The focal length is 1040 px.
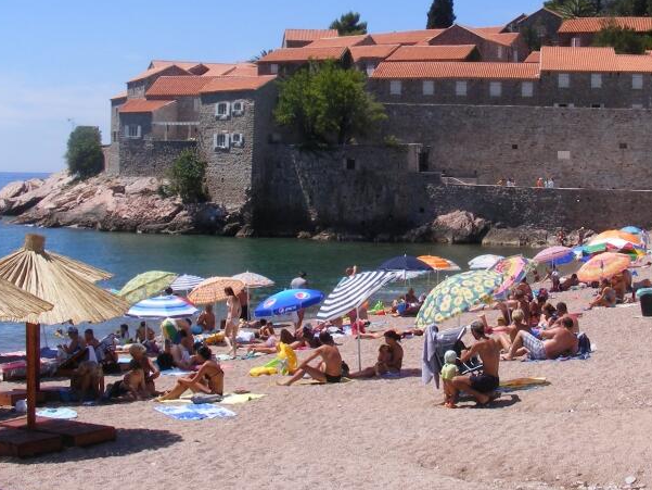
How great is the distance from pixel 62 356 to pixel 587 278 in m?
11.3

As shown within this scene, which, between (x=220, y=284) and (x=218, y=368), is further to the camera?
(x=220, y=284)

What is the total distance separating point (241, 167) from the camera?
58.0 meters

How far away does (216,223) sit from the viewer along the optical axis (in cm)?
5803

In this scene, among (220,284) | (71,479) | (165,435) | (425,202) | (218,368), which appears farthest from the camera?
(425,202)

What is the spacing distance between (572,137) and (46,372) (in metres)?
42.3

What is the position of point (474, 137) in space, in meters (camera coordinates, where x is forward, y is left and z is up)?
(55.93, -8.05, 5.82)

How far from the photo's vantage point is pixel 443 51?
6152 cm

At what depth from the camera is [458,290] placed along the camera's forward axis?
14.7 m

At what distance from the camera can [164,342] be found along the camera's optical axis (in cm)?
1921

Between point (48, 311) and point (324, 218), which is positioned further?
point (324, 218)

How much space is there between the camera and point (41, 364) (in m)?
17.0

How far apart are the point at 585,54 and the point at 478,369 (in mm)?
48164

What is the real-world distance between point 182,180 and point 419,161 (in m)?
13.8

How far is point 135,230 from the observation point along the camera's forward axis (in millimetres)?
60415

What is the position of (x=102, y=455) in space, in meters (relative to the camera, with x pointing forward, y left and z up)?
(10.60, 2.22, -2.09)

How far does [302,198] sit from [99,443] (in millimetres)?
46410

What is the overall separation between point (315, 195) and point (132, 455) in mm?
46577

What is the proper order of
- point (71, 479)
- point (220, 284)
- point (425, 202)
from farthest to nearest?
point (425, 202) → point (220, 284) → point (71, 479)

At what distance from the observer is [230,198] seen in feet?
192

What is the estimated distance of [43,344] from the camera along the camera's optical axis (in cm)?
2163

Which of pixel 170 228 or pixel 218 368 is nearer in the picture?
pixel 218 368

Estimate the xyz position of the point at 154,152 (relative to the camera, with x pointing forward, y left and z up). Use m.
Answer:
(63.57, 10.38, 5.61)
